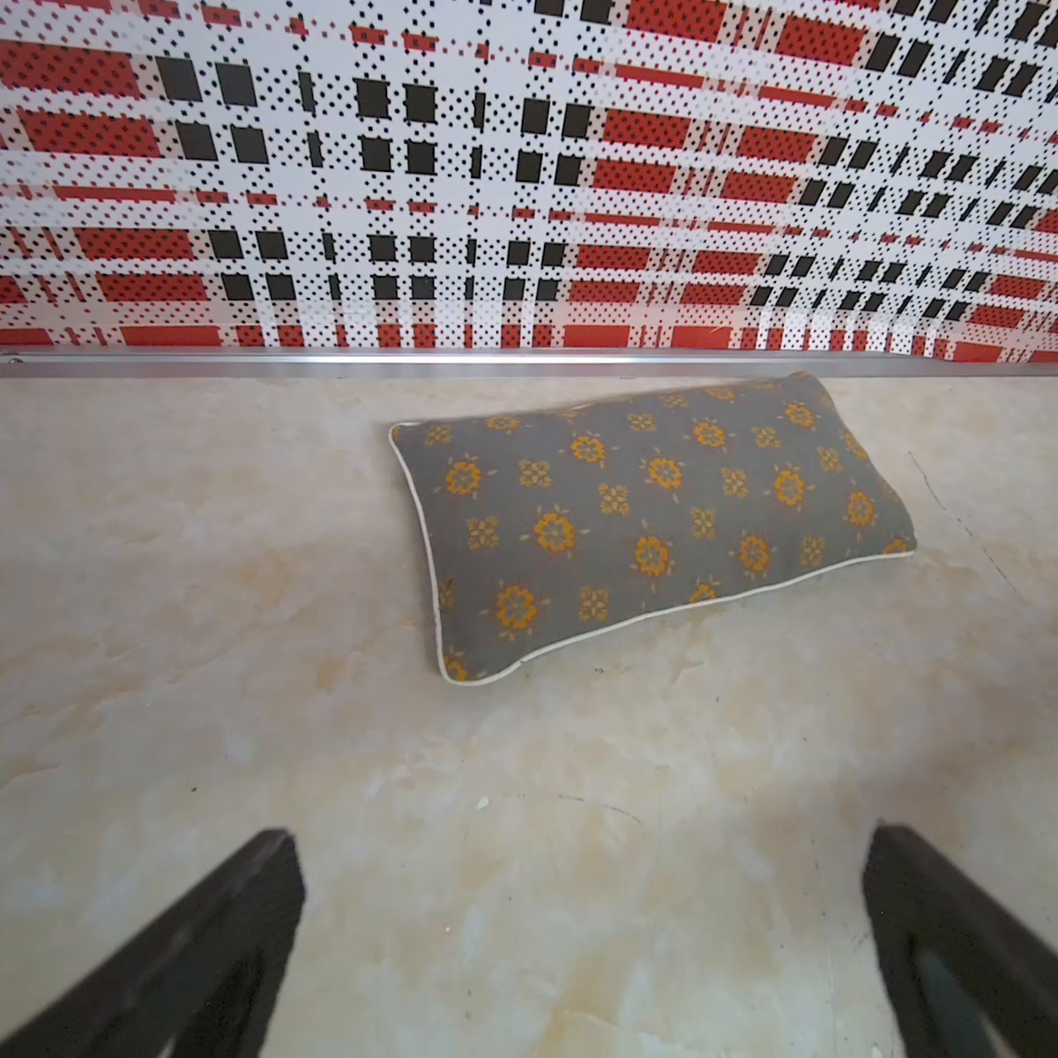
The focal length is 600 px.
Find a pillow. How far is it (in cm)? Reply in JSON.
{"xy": [649, 512], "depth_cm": 37.7}
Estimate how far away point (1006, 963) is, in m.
0.07
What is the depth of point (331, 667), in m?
0.34
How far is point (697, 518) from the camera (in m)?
0.39
